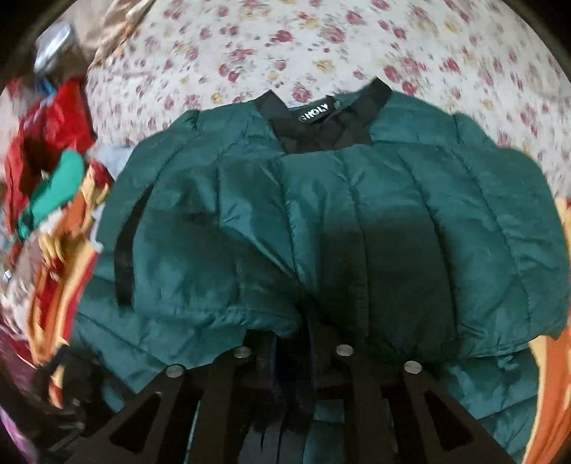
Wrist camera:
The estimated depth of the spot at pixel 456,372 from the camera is 3.6 inches.
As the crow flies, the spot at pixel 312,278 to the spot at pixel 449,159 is 7.5 inches.
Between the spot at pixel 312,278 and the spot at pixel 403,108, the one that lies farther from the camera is the spot at pixel 403,108.
